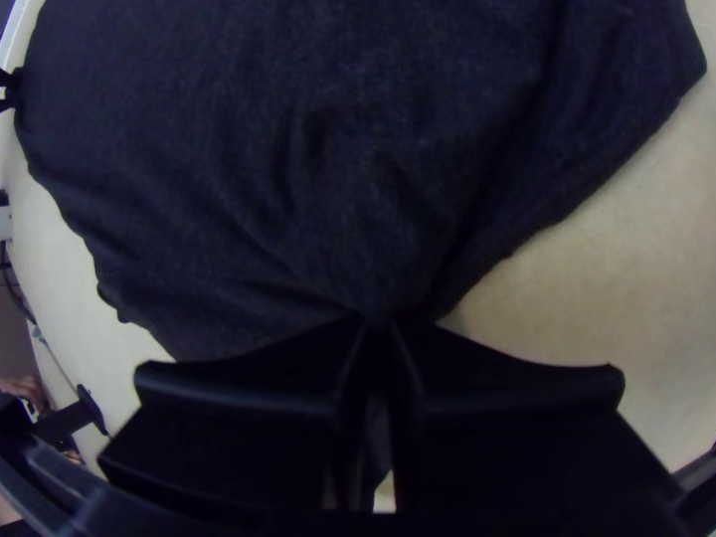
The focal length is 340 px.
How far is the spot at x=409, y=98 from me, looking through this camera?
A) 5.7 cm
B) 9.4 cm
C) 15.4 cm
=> B)
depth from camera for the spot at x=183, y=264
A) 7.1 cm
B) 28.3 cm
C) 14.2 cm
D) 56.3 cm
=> C)
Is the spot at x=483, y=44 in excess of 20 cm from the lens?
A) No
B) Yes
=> A)
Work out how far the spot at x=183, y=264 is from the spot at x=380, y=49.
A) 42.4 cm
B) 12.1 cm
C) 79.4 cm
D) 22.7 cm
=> B)
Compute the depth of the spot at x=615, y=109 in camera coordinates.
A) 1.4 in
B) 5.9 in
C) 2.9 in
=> C)
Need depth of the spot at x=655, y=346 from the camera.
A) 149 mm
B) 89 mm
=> B)
